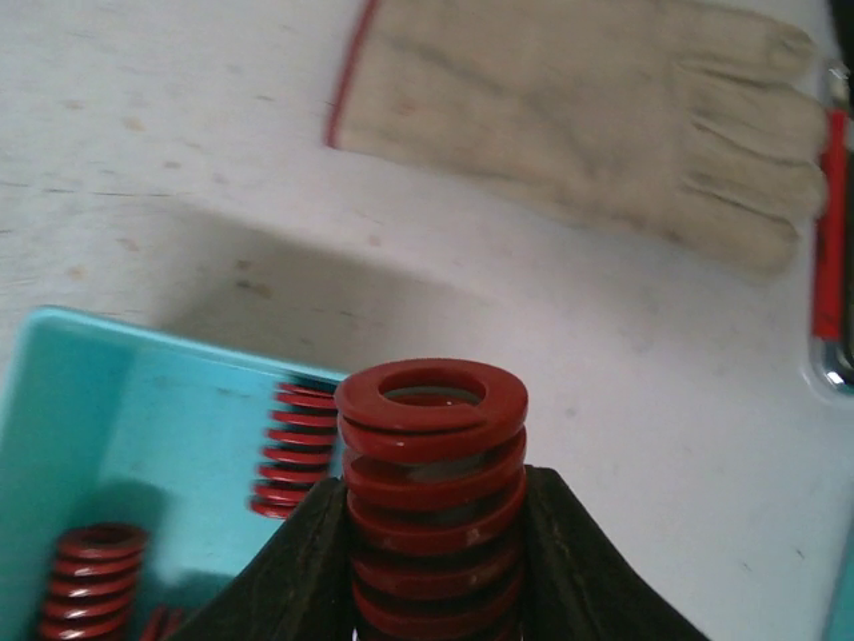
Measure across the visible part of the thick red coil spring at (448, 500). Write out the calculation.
Physical span ≈ 2.8 cm
Edges: (347, 500), (522, 500)
Span in pixels = 522 − 347 = 175 px
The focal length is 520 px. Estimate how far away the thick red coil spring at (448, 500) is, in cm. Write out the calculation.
Depth = focal length × physical span ÷ span in pixels = 520 × 2.8 ÷ 175 = 8.3 cm
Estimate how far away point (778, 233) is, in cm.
25.8
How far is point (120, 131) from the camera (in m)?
0.22
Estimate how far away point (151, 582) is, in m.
0.21
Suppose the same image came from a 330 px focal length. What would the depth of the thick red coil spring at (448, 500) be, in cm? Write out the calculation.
Depth = focal length × physical span ÷ span in pixels = 330 × 2.8 ÷ 175 = 5.3 cm
